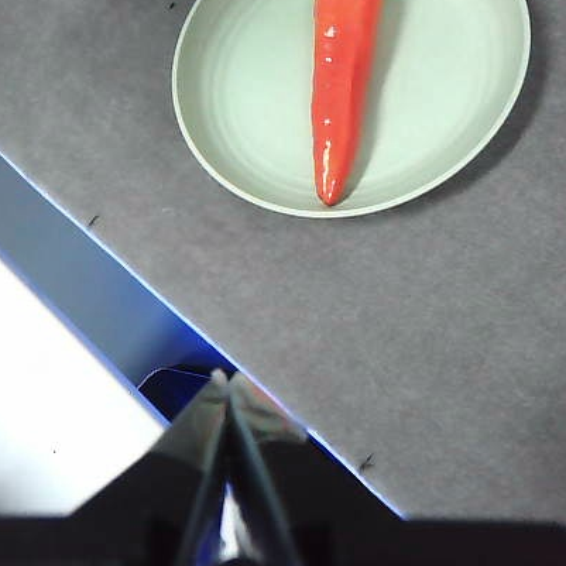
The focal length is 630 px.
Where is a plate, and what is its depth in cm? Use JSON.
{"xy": [445, 88], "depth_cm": 35.6}
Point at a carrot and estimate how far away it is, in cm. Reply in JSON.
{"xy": [345, 67], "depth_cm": 34.8}
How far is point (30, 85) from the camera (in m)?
0.446
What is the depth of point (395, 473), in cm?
31.3
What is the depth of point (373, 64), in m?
0.373
